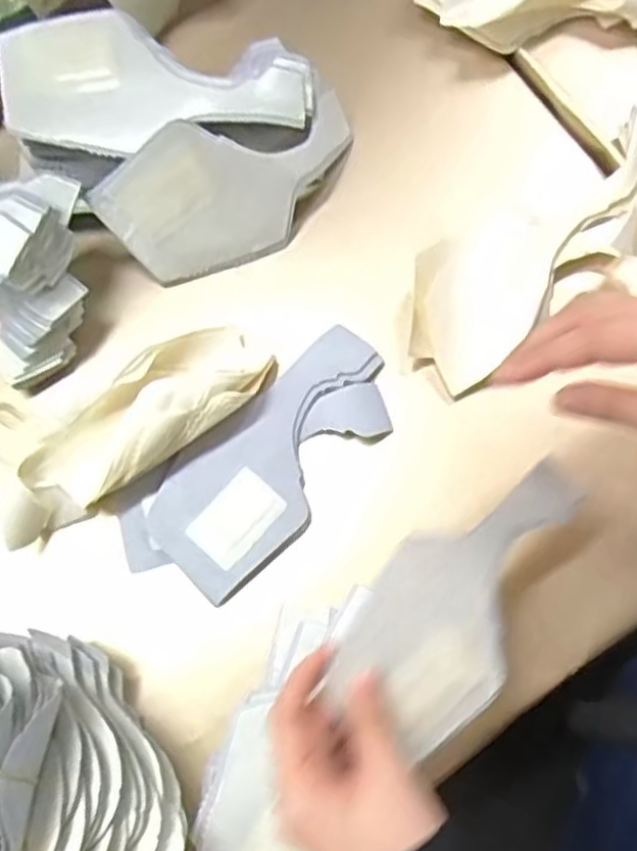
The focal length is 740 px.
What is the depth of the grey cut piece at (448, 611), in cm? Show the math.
Opposite edges: (564, 474), (398, 736)
Physical size ≈ 16.3 cm
Apparent size = √((564 − 398)² + (736 − 474)²) = 310 px
Depth = focal length × physical size / apparent size = 740 × 16.3 / 310 = 38.9 cm
